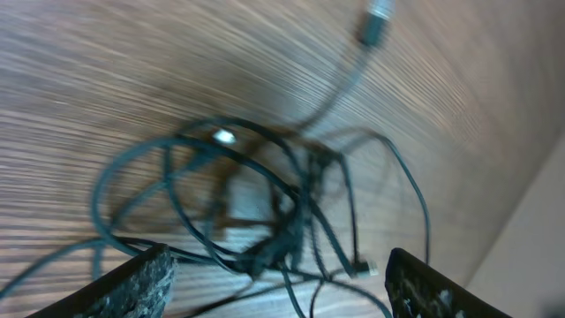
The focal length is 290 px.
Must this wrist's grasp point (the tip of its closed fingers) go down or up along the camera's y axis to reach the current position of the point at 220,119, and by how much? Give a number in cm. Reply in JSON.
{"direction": "up", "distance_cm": 5.5}

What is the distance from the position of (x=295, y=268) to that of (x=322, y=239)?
3.5 cm

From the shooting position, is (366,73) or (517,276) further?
(517,276)

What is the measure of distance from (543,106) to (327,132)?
18.51 inches

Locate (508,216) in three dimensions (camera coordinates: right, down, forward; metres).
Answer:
(0.514, 0.130, 0.644)

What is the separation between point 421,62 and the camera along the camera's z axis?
0.758 ft

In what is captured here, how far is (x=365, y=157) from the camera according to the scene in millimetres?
241

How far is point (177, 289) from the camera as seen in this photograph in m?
0.183

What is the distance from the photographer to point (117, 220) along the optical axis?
14.3 centimetres

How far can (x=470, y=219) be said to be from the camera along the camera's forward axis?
0.485 meters

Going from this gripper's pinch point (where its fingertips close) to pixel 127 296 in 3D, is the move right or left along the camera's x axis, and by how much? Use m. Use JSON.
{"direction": "left", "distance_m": 0.037}

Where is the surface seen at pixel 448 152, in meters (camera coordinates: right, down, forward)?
(0.189, -0.008, 0.326)

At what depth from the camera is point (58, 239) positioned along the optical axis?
13.1 cm

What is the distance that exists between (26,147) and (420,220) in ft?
1.249

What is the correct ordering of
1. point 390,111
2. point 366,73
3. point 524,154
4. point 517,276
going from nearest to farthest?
1. point 366,73
2. point 390,111
3. point 524,154
4. point 517,276

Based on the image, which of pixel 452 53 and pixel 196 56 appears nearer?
pixel 196 56

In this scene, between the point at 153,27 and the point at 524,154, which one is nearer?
the point at 153,27

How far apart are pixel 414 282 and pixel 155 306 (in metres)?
0.075

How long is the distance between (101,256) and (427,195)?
33.3 centimetres

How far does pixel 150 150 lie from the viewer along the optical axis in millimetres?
138

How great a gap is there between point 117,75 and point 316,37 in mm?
106

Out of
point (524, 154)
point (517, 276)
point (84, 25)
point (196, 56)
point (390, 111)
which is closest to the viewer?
point (84, 25)

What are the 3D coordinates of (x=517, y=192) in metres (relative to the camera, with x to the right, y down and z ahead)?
(0.496, 0.068, 0.598)

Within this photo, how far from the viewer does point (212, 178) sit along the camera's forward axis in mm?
164

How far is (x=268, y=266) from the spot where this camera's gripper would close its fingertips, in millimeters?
136

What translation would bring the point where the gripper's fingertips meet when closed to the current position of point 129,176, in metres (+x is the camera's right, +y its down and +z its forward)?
(-0.073, -0.026, 0.042)

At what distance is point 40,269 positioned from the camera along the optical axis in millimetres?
132
